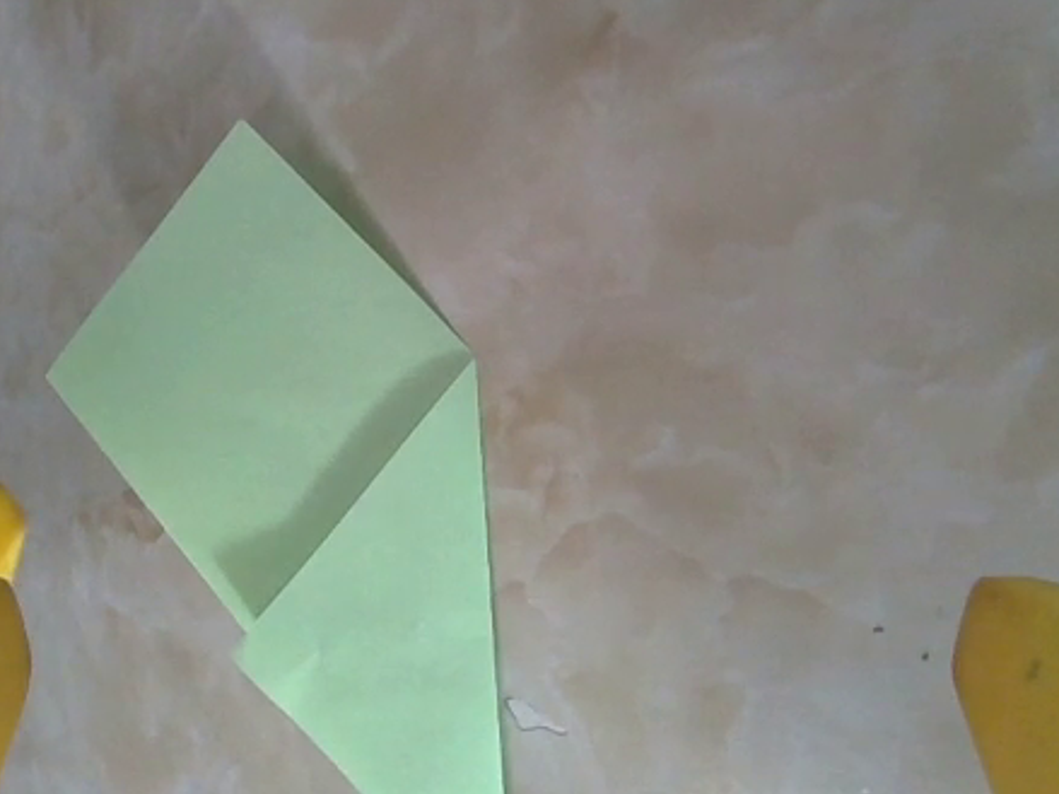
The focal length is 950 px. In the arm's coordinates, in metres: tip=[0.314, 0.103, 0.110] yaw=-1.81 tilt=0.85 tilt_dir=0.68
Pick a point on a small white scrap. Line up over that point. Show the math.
Small white scrap: at (527, 717)
Spot straight below the gripper: (866, 475)
Gap right in the picture ~ -0.078 m
Gap up in the picture ~ -0.065 m
Picture right, in the arm's axes = (cos(yaw), sin(yaw)) = (cos(-1.81), sin(-1.81)) = (-0.237, -0.972)
Picture up, in the arm's axes = (-sin(yaw), cos(yaw)) = (0.972, -0.237)
Move = gap right * picture right + gap up * picture up = -0.078 * (-0.237, -0.972) + (-0.065) * (0.972, -0.237) = (-0.045, 0.091) m
Goal = tip + move = (0.314, 0.103) + (-0.045, 0.091) = (0.269, 0.194) m
Distance to move = sqrt((-0.045)**2 + 0.091**2) = 0.102 m
Already lined up (within 0.02 m)? 0.102 >= 0.02, so no
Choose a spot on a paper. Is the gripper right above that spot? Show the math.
Paper: at (264, 380)
Spot straight below the gripper: (866, 475)
Gap right in the picture ~ -0.163 m
Gap up in the picture ~ 0.009 m
Picture right, in the arm's axes = (cos(yaw), sin(yaw)) = (cos(-1.81), sin(-1.81)) = (-0.237, -0.972)
Picture up, in the arm's axes = (-sin(yaw), cos(yaw)) = (0.972, -0.237)
Move = gap right * picture right + gap up * picture up = -0.163 * (-0.237, -0.972) + 0.009 * (0.972, -0.237) = (0.047, 0.156) m
Goal = tip + move = (0.314, 0.103) + (0.047, 0.156) = (0.361, 0.259) m
Distance to move = sqrt(0.047**2 + 0.156**2) = 0.163 m
Lined up (within 0.02 m)? 0.163 >= 0.02, so no
